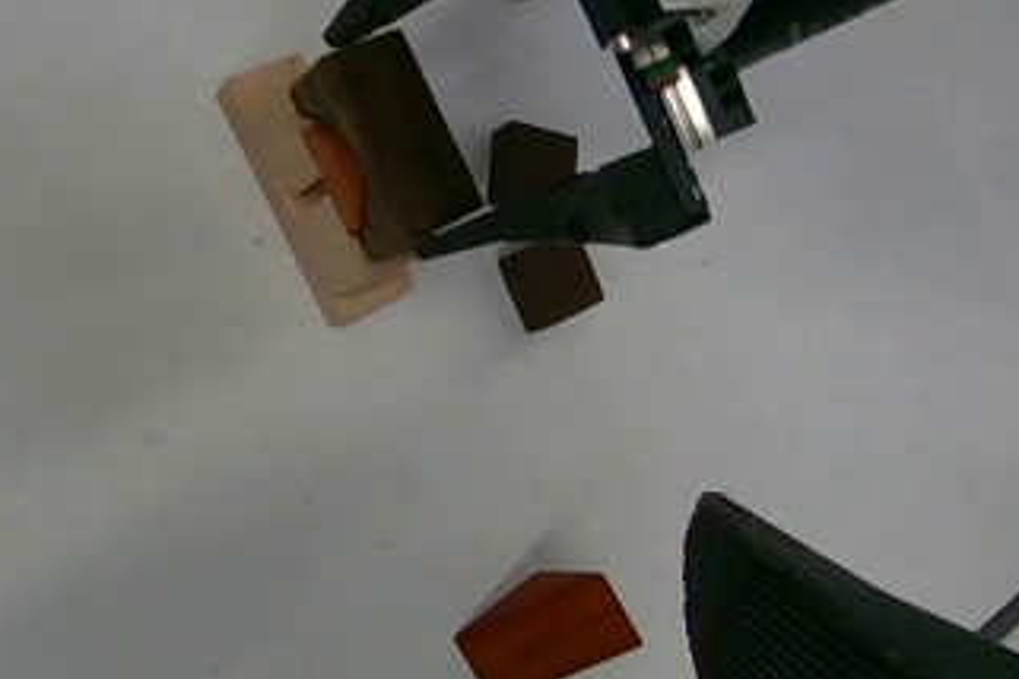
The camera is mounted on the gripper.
Which direction, as seen by the camera, would carry the dark brown block @ <366, 90> toward the small reddish-brown block @ <557, 623> rather than away from it: right or left? -> right
If the small reddish-brown block @ <557, 623> and the dark brown block @ <366, 90> traded places in a tray, with the small reddish-brown block @ <557, 623> moving to where the dark brown block @ <366, 90> is, which way in the image would the small reddish-brown block @ <557, 623> move, right or left? -> left
